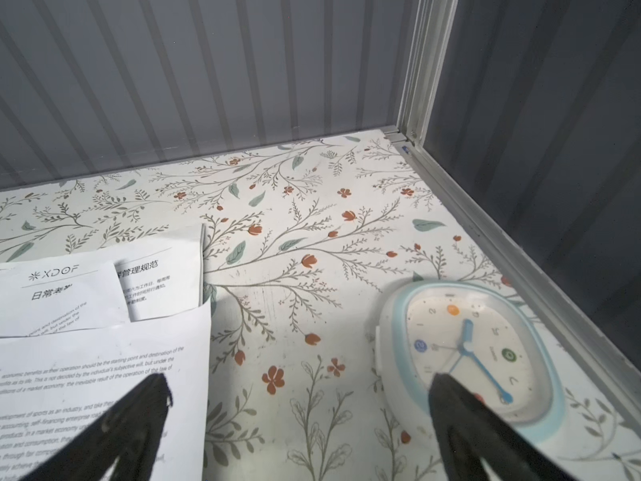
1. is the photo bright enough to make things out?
yes, it's lit well enough
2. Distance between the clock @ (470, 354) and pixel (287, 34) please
40.0 cm
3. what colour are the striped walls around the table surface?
dark grey
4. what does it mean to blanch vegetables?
boil briefly, then chill in ice water
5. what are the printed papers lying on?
the floral-patterned surface
